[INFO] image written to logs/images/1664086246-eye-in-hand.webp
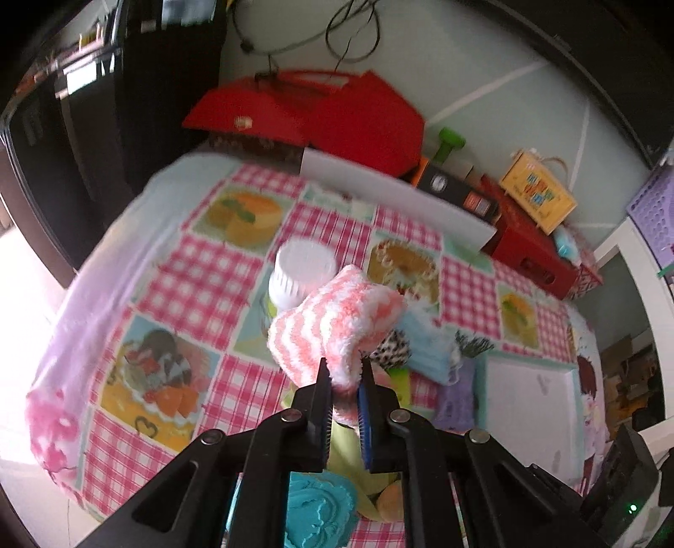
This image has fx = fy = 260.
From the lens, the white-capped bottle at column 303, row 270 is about 20.1 centimetres away.
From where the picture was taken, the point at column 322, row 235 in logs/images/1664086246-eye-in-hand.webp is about 35.4 centimetres away.
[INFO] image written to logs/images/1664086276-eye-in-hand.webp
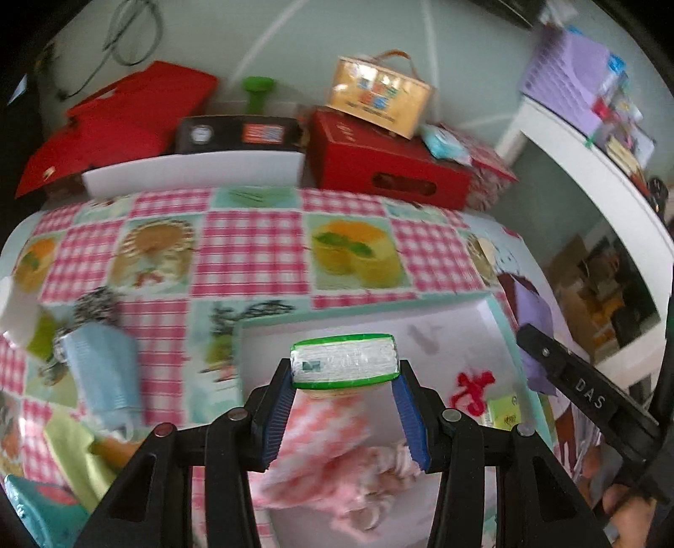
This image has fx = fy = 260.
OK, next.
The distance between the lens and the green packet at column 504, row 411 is 20.5 centimetres.
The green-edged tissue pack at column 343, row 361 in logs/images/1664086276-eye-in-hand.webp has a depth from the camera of 10.8 centimetres.
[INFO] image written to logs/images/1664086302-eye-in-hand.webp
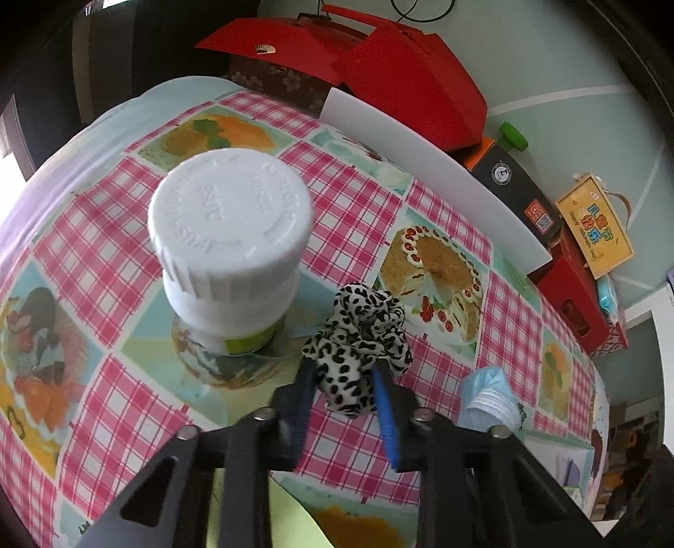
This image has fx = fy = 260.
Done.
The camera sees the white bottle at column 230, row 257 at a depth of 5.8 centimetres.
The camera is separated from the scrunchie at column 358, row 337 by 14.6 centimetres.
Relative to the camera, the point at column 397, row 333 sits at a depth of 15.7 centimetres.
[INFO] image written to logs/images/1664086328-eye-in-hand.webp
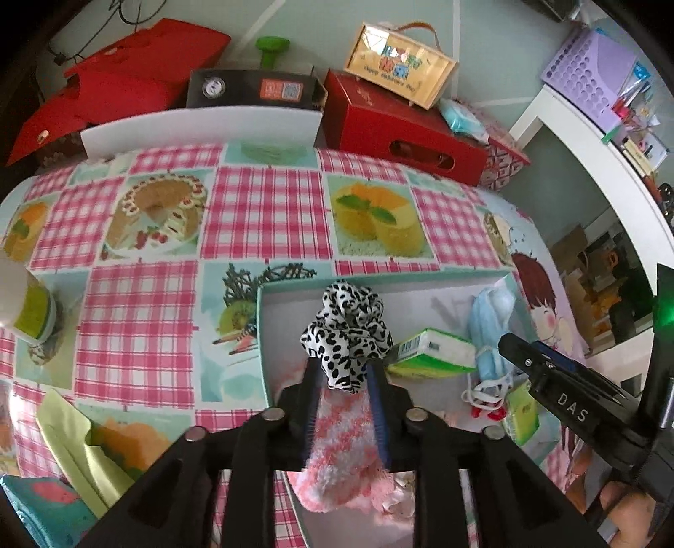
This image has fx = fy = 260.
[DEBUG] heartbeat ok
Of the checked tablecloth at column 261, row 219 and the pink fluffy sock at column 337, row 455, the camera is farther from the checked tablecloth.
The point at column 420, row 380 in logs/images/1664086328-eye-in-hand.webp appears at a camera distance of 20.8 centimetres.
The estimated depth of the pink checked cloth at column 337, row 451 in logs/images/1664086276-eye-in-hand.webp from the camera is 13.7 centimetres.
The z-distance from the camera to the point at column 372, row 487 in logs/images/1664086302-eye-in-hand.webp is 13.3 centimetres.
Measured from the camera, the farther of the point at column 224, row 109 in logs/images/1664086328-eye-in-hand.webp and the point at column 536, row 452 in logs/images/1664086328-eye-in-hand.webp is the point at column 224, row 109 in logs/images/1664086328-eye-in-hand.webp.
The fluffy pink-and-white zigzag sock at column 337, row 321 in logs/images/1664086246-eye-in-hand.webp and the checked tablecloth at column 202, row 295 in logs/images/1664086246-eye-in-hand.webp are 21.5 centimetres apart.
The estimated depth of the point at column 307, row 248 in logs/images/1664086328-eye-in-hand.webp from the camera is 23.4 centimetres.
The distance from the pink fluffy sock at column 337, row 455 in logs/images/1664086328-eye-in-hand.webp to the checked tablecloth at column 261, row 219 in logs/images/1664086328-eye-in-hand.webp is 20.9 centimetres.
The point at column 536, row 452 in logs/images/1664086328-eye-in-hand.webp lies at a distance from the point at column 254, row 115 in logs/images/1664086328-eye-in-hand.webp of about 57.2 centimetres.
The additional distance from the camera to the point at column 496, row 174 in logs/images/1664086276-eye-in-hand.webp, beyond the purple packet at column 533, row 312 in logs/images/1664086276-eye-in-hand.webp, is 35.9 centimetres.
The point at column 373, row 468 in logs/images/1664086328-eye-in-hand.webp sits 14.0 centimetres from the camera.
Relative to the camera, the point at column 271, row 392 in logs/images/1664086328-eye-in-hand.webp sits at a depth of 16.9 centimetres.
